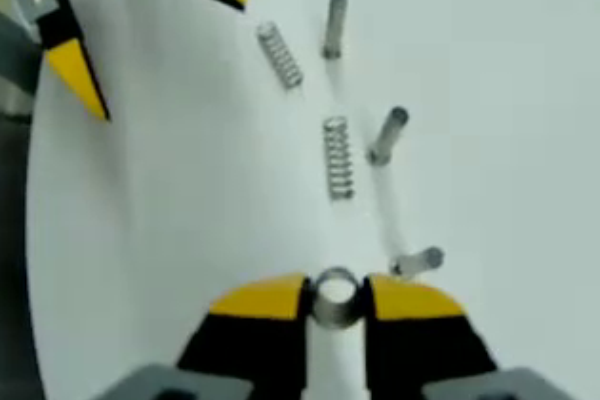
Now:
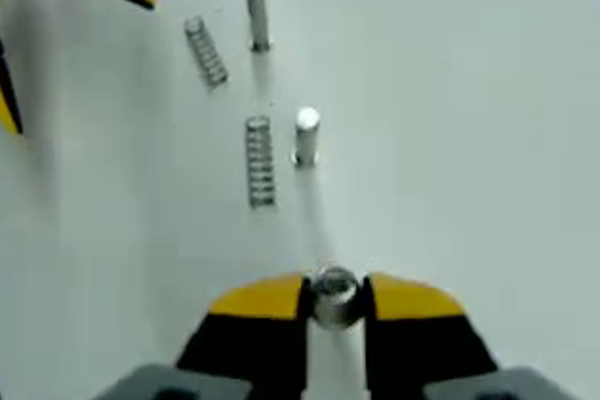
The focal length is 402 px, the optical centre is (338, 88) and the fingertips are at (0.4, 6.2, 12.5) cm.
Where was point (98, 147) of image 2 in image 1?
[168, 139]
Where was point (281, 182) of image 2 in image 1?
[358, 177]
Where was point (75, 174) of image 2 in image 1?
[144, 165]
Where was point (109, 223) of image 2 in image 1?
[183, 215]
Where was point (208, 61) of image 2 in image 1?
[283, 65]
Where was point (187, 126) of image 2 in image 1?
[262, 124]
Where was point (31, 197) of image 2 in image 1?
[92, 189]
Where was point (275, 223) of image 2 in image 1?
[352, 216]
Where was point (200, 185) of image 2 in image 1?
[280, 180]
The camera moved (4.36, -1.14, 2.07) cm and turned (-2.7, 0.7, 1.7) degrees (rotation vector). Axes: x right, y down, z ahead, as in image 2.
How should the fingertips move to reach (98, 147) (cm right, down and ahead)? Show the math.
Match in image 1: (168, 139)
Lens distortion: too large to triangulate
Estimated depth: about 22.7 cm
Right of the camera: about -15.7 cm
Down from the camera: about 3.9 cm
From the fingertips = (right, down, depth) - fingertips = (-15.7, 3.9, 22.7) - (0.4, 6.2, 12.5) = (-16.1, -2.3, 10.2) cm
Between the fingers? no
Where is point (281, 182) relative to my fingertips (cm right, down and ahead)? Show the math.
Match in image 1: (358, 177)
Lens distortion: small
Corrected for the turn = (358, 177) rotated by (2.7, -0.7, -1.7) degrees = (355, 157)
Disparity in x = 355 - 281 = 74 px
Pixels from centre = 355 - 338 = 17 px
Depth = (focal length * move right - pixels from centre * move ahead) / disparity = (402 * 4.36 - 17 * 2.07) / 74 = (1752.72 - 35.19) / 74 = 1717.53 / 74 = 23.2 cm
Right of the camera: about -3.3 cm
Down from the camera: about 5.6 cm
From the fingertips = (right, down, depth) - fingertips = (-3.3, 5.6, 23.2) - (0.4, 6.2, 12.5) = (-3.7, -0.6, 10.7) cm
Between the fingers? no
